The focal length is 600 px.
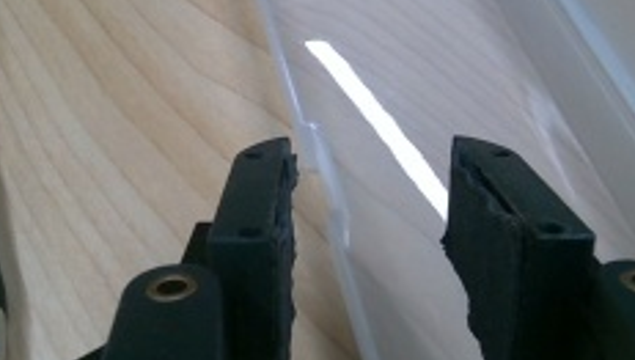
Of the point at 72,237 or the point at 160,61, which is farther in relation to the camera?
the point at 160,61

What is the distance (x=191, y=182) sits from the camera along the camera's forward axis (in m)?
0.145

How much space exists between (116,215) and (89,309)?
0.073 ft

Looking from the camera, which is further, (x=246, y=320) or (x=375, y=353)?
(x=375, y=353)

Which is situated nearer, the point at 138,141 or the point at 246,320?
the point at 246,320

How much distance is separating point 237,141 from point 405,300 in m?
0.057

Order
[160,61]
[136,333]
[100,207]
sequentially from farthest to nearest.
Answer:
1. [160,61]
2. [100,207]
3. [136,333]

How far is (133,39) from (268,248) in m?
0.117

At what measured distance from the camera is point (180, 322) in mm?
63

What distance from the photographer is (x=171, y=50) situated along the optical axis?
0.543 feet

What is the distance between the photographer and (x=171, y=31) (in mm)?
169

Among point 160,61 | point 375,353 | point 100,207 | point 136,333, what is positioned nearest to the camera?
point 136,333

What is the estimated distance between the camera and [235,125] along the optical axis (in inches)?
6.03

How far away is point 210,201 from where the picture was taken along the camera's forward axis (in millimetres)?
142

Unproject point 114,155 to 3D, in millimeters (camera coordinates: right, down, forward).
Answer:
(-51, -6, 149)

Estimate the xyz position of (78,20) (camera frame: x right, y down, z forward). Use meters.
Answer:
(-0.070, -0.047, 0.172)

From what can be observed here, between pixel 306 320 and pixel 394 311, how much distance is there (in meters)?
0.019

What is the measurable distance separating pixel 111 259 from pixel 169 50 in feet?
0.203

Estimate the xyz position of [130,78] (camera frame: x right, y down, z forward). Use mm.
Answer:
(-51, -28, 161)

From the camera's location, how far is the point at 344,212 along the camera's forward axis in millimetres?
131

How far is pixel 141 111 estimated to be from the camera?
0.156m

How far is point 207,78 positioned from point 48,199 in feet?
0.165

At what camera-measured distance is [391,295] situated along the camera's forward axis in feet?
0.424
